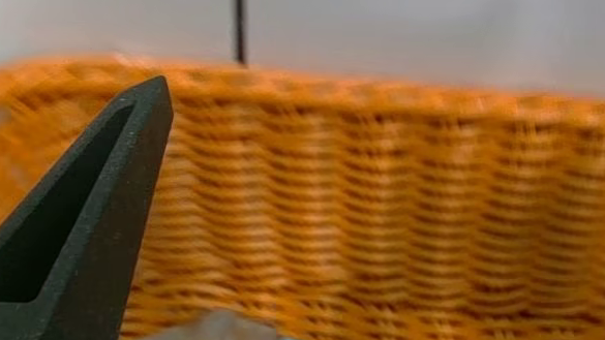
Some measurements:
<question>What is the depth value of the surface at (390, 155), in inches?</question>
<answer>Looks like 8.5 inches.</answer>
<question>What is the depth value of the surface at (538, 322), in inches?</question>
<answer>Looks like 10.0 inches.</answer>
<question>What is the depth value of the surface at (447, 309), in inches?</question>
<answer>Looks like 10.1 inches.</answer>
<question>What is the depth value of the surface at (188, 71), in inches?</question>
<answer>Looks like 8.2 inches.</answer>
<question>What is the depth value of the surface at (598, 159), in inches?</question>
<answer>Looks like 8.4 inches.</answer>
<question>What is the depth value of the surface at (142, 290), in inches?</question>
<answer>Looks like 10.0 inches.</answer>
